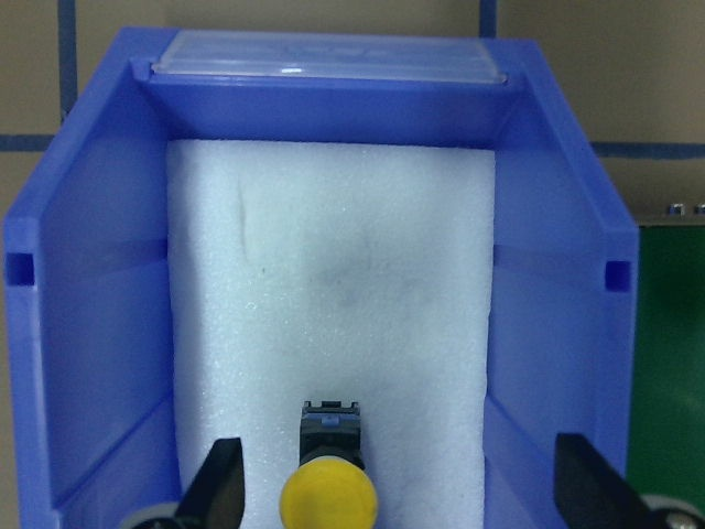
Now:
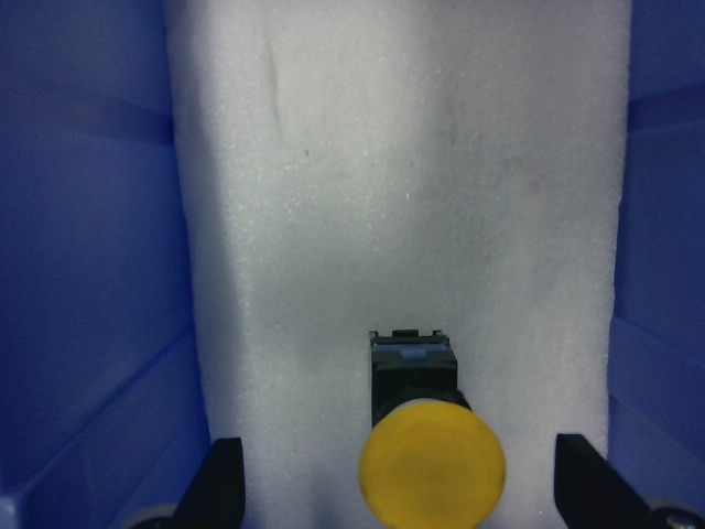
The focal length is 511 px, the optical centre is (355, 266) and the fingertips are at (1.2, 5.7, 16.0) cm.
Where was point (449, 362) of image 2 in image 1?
[355, 428]
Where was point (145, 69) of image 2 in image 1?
[151, 213]
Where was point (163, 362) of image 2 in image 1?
[150, 420]
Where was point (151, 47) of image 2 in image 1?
[156, 195]
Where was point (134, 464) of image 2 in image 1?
[125, 497]
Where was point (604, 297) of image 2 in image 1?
[479, 381]
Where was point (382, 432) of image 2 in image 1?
[294, 477]
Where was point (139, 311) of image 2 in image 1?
[135, 384]
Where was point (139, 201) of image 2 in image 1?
[140, 305]
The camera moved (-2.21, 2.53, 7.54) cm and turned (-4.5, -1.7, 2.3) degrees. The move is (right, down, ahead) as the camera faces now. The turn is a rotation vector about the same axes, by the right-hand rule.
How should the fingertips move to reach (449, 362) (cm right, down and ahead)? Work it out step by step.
In image 1: (355, 428)
Lens distortion: small
With the camera's turn undone = (355, 428) rotated by (4.5, 1.7, -2.3) degrees = (376, 384)
Parallax in x = 376 - 449 = -73 px
Pixels from centre = 376 - 355 = 21 px
Depth = (focal length * move right - pixels from centre * move ahead) / parallax = (511 * (-2.21) - 21 * 7.54) / (-73) = (-1129.31 - 158.34) / (-73) = -1287.65 / (-73) = 17.6 cm
Right of the camera = (x - centre x) * depth / focal length = (449 - 355) * 17.6 / 511 = 3.2 cm
Down from the camera = (y - centre y) * depth / focal length = (362 - 266) * 17.6 / 511 = 3.3 cm
Offset = (right, down, depth) - fingertips = (3.2, 3.3, 17.6) - (1.2, 5.7, 16.0) = (2.0, -2.4, 1.6) cm
Between the fingers? no
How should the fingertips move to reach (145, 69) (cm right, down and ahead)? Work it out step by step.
In image 1: (151, 213)
Lens distortion: small
With the camera's turn undone = (151, 213) rotated by (4.5, 1.7, -2.3) degrees = (164, 181)
Parallax in y = 181 - 69 = 112 px
Pixels from centre = 181 - 266 = -85 px
Depth = (focal length * move down - pixels from centre * move ahead) / parallax = (511 * 2.53 - (-85) * 7.54) / 112 = (1292.83 - (-640.9)) / 112 = 1933.73 / 112 = 17.3 cm
Right of the camera = (x - centre x) * depth / focal length = (145 - 355) * 17.3 / 511 = -7.1 cm
Down from the camera = (y - centre y) * depth / focal length = (69 - 266) * 17.3 / 511 = -6.7 cm
Offset = (right, down, depth) - fingertips = (-7.1, -6.7, 17.3) - (1.2, 5.7, 16.0) = (-8.3, -12.4, 1.3) cm
Between the fingers? no
